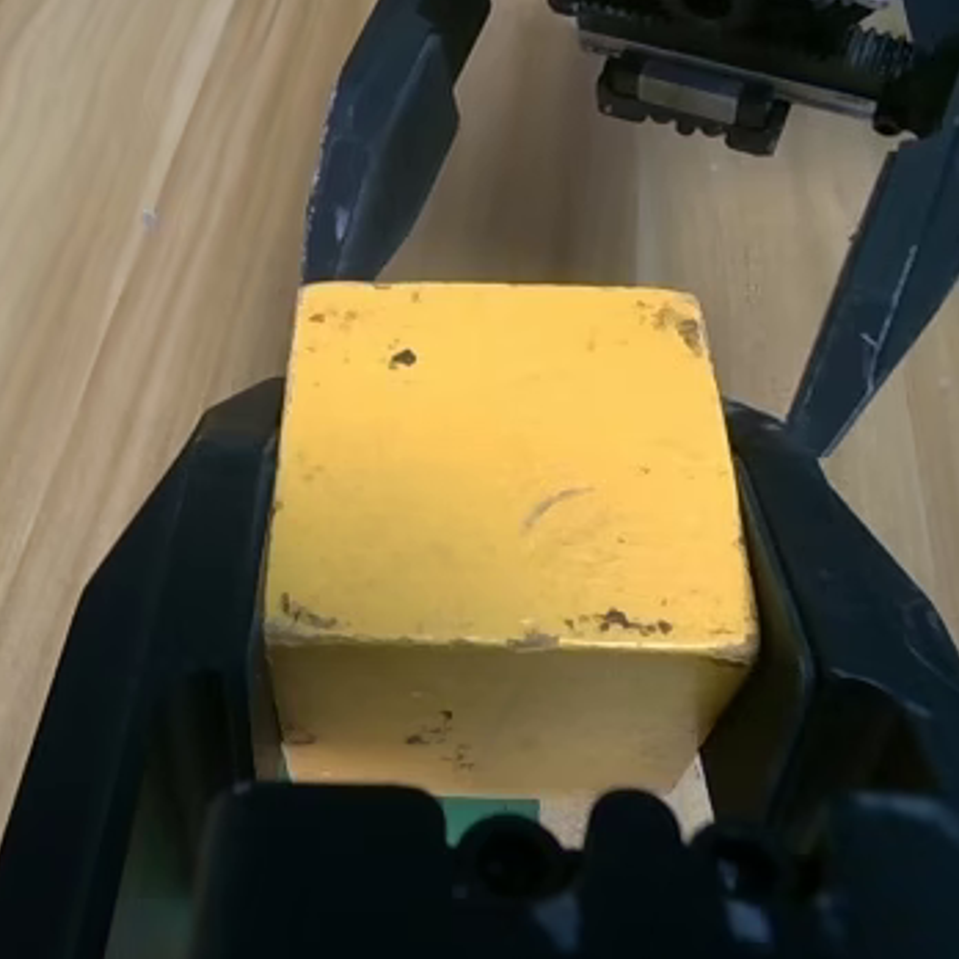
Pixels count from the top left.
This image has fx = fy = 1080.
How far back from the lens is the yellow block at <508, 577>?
8.9 cm.

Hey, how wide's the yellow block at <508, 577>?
4.0 cm.

